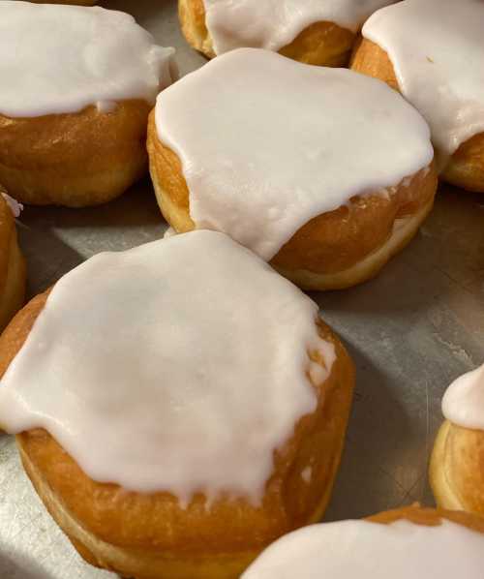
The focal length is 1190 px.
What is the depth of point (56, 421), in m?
0.31
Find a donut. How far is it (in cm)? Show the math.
Pixel: (293, 165)
Edges: (150, 116), (429, 209)
Apparent size = √((429 - 150)² + (209 - 116)²) = 294 px
Actual size ≈ 9.0 cm
Distance from the camera = focal length × actual size / apparent size = 1190 × 9.0 / 294 = 36.4 cm
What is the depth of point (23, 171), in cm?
37.9
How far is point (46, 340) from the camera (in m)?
0.32
